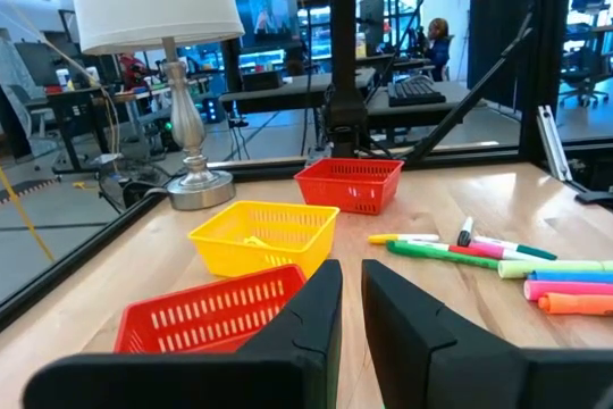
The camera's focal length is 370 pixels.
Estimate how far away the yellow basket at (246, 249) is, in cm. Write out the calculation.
True size ≈ 16.9 cm
Edges: (190, 239), (333, 239)
Size in the image = 333 − 190 = 143 px
Distance = focal length × true size ÷ size in the image = 370 × 16.9 ÷ 143 = 43.7 cm
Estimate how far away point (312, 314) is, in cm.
7.1
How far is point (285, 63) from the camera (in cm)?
129.2
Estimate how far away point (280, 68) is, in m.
1.274
